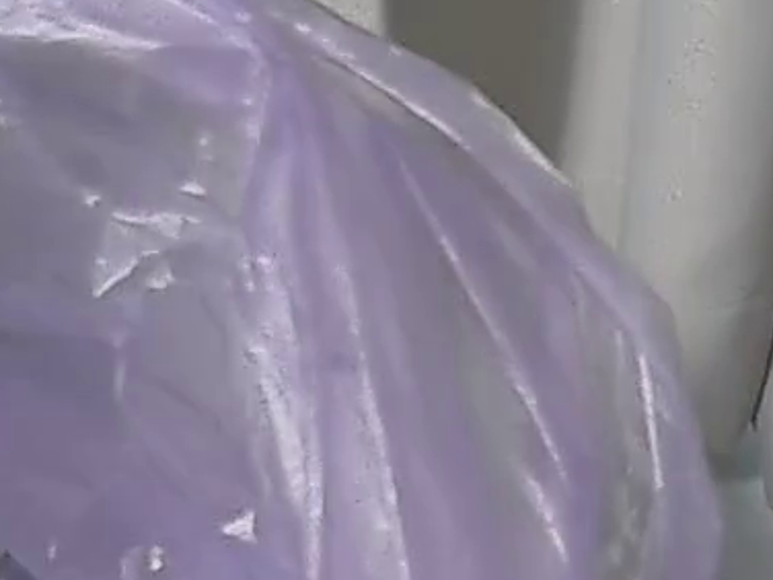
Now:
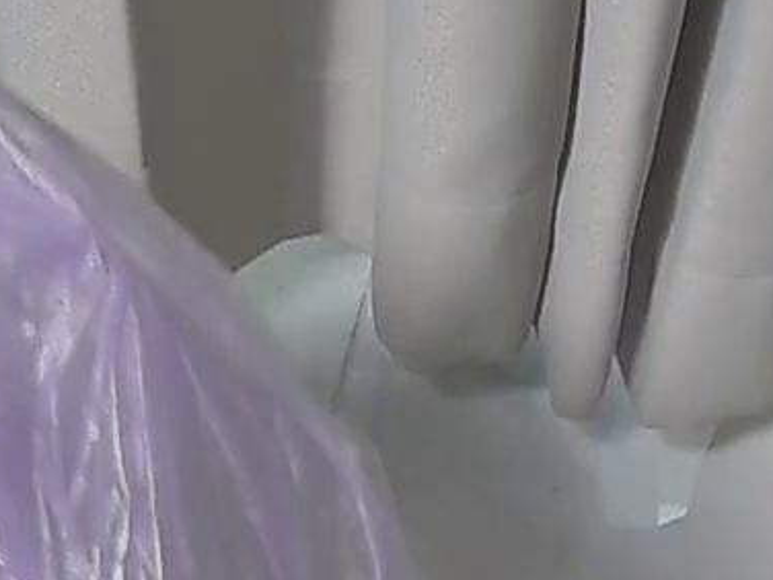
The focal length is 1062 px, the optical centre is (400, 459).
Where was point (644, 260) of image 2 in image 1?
out of view
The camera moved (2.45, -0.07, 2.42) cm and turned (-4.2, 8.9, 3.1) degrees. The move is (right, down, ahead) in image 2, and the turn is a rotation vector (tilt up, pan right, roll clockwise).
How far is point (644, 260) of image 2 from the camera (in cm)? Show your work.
In image 1: out of view, so can't triangulate
Depth by eye ≈ 38.1 cm
